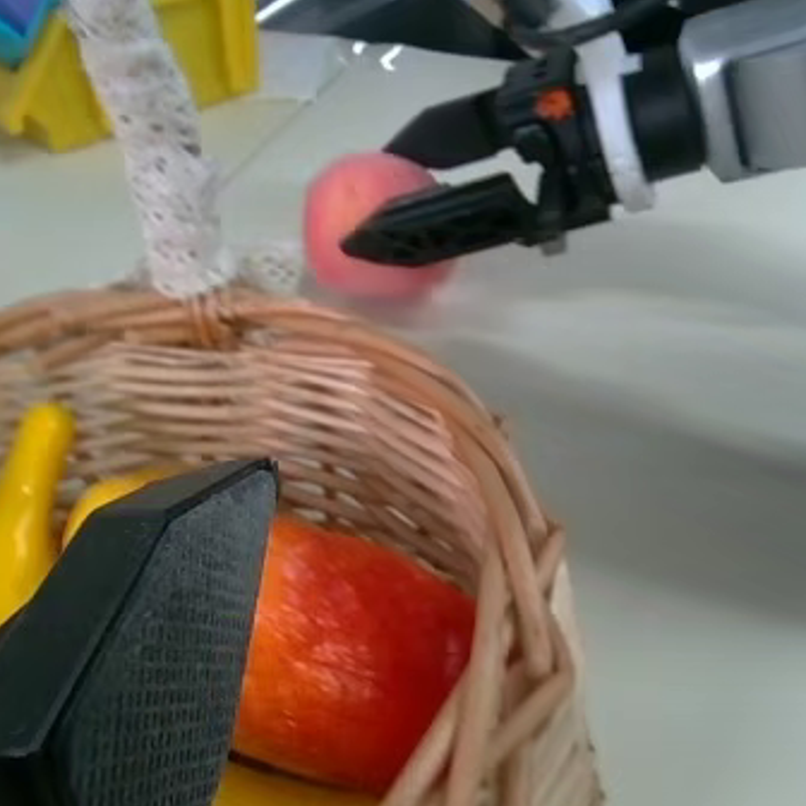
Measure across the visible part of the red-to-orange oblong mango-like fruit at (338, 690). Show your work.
True size: about 5.2 cm
Endpoints: (312, 778), (383, 547)
Apparent size = sqrt((383 - 312)^2 + (778 - 547)^2) = 242 px
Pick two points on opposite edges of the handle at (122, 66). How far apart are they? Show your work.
True size: about 1.7 cm
Endpoints: (90, 77), (168, 53)
Apparent size = sqrt((168 - 90)^2 + (77 - 53)^2) = 82 px
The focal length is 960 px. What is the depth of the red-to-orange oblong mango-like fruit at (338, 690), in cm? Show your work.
Depth = focal length * true size / apparent size = 960 * 5.2 / 242 = 20.6 cm
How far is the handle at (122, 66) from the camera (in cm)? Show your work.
Depth = focal length * true size / apparent size = 960 * 1.7 / 82 = 19.9 cm
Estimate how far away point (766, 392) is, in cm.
38.4
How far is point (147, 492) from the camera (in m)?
0.09
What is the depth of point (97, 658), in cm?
6.4
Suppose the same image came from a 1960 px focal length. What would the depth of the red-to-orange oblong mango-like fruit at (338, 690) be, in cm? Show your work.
Depth = focal length * true size / apparent size = 1960 * 5.2 / 242 = 42.1 cm
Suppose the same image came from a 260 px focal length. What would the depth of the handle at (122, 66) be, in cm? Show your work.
Depth = focal length * true size / apparent size = 260 * 1.7 / 82 = 5.4 cm
